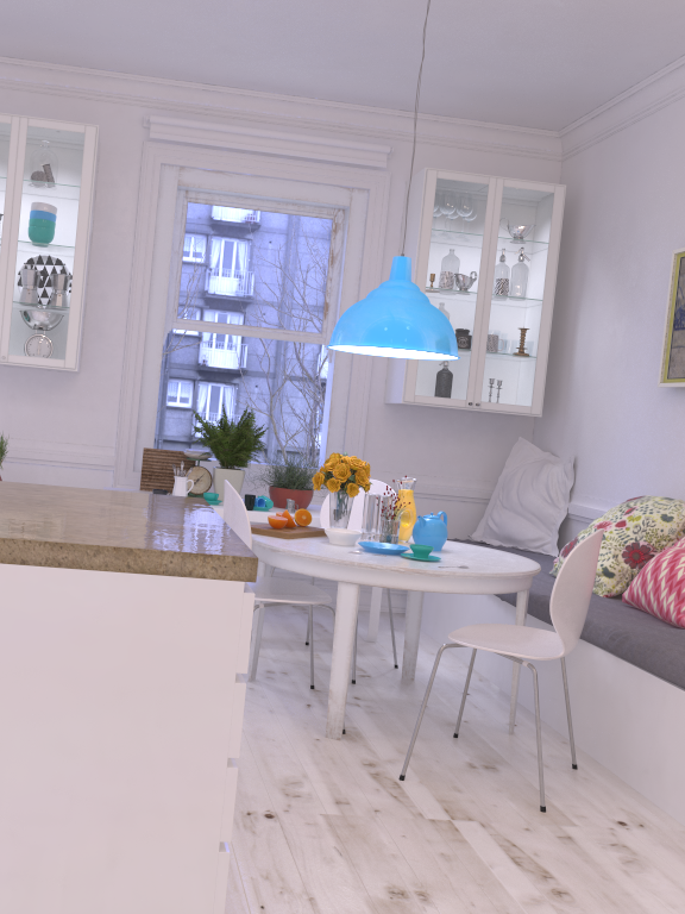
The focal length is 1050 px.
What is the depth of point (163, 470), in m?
5.824
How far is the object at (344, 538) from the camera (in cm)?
409.5
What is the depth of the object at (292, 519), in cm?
429.4
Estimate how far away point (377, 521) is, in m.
4.307
